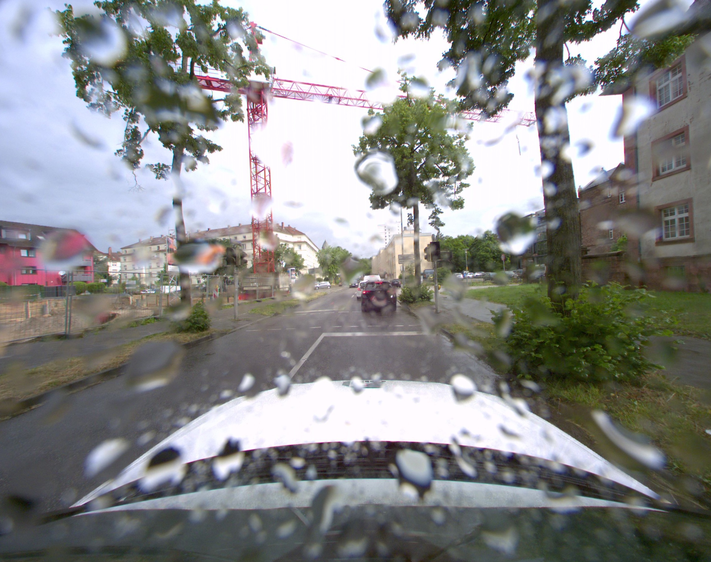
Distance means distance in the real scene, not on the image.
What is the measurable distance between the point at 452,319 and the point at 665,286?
42.5ft

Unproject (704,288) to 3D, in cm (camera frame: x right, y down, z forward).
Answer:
(1537, 41, 1189)

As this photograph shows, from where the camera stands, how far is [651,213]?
550 inches

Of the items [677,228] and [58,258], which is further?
[58,258]

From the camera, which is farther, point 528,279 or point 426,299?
point 528,279

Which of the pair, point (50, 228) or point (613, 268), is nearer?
point (613, 268)

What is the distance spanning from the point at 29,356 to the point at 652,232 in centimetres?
2439

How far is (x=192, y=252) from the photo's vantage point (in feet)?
57.8

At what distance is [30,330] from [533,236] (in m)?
94.3

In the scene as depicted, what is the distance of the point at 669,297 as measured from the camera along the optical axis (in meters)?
9.69

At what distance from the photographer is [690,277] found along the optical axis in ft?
40.6

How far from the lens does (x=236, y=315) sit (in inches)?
448

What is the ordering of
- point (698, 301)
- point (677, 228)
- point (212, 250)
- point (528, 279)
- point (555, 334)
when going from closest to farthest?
point (555, 334) → point (698, 301) → point (677, 228) → point (528, 279) → point (212, 250)

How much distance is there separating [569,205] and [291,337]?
6797 mm

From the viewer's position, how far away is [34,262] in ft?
144

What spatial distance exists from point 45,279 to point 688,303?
73.1m

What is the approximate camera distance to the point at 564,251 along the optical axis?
391 cm

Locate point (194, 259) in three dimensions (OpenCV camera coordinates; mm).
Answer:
(-11145, -1300, 17875)

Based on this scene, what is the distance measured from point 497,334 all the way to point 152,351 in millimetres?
7376

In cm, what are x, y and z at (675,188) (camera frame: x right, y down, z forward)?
(1520, -434, 1284)

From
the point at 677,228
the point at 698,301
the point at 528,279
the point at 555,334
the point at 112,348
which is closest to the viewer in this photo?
the point at 555,334

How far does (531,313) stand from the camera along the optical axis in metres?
4.03

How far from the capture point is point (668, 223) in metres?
14.6
